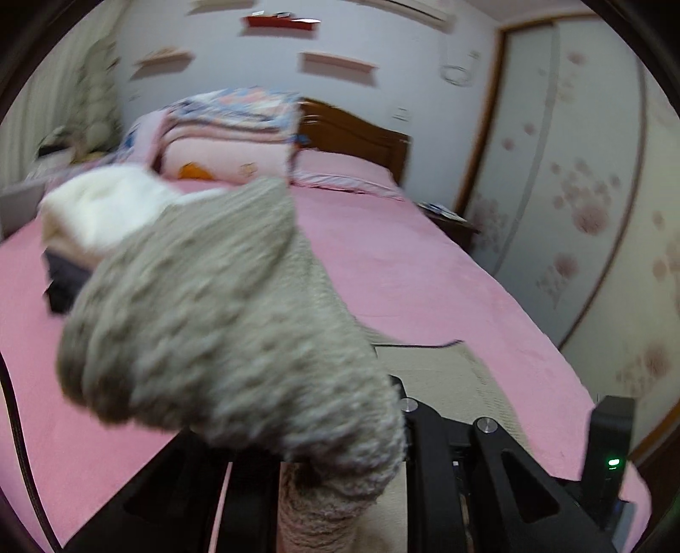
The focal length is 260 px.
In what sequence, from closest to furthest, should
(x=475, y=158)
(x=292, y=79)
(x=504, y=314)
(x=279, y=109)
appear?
(x=504, y=314) < (x=279, y=109) < (x=292, y=79) < (x=475, y=158)

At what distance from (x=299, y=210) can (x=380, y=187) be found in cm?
66.2

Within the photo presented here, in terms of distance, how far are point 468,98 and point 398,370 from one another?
2137 millimetres

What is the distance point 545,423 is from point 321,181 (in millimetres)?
1311

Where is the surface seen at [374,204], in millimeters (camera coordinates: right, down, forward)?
(166, -395, 1178)

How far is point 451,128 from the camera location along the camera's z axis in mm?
1566

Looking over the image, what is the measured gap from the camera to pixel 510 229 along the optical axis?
4.473ft

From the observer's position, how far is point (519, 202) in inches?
50.32

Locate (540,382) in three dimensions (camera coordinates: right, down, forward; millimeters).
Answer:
(354, 164, 337)

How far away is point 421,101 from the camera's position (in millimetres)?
1448

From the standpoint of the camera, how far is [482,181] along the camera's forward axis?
1.65 meters

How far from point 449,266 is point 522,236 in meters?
0.97

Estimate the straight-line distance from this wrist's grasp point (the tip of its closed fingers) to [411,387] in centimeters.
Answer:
20.9

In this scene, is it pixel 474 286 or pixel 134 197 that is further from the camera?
pixel 474 286

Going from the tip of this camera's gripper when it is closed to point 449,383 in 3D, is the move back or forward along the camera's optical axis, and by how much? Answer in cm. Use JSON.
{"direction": "forward", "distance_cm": 18.2}

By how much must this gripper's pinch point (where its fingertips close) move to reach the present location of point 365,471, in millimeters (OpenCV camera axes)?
(7, 11, -76)

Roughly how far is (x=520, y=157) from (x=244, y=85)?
185.4 cm

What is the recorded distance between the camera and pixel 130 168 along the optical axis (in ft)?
1.09

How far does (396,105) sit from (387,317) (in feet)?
5.56

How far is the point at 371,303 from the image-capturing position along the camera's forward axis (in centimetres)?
46.1

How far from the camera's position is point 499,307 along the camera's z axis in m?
0.57

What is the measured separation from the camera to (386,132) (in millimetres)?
1482

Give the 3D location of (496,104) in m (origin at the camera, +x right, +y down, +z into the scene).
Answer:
(1.223, -1.425, 1.374)

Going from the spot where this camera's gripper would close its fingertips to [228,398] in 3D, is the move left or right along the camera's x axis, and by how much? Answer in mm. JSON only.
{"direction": "left", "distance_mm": 21}

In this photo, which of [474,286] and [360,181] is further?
[360,181]

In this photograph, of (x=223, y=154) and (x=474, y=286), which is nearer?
(x=474, y=286)

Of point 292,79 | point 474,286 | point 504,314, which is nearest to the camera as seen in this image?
point 504,314
